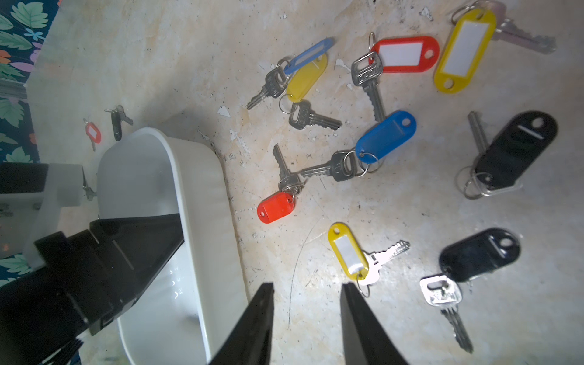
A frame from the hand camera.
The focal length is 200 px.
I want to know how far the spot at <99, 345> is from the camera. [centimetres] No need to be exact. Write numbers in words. forty-four centimetres
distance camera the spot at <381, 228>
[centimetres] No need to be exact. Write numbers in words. seventeen centimetres
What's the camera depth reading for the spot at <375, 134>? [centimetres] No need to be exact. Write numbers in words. sixteen centimetres
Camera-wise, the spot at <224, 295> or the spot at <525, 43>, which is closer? the spot at <525, 43>
